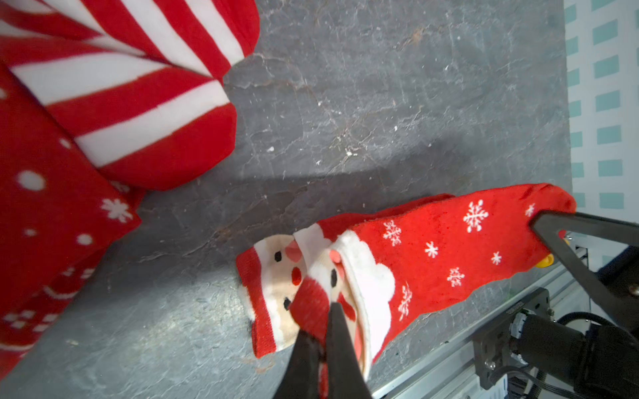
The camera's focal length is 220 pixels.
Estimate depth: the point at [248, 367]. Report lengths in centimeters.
16.4
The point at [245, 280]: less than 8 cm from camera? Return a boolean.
False
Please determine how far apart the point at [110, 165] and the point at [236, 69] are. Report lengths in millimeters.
96
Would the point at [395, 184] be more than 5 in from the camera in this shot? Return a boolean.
True
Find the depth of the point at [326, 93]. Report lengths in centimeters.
19.4
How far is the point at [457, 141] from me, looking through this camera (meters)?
0.278
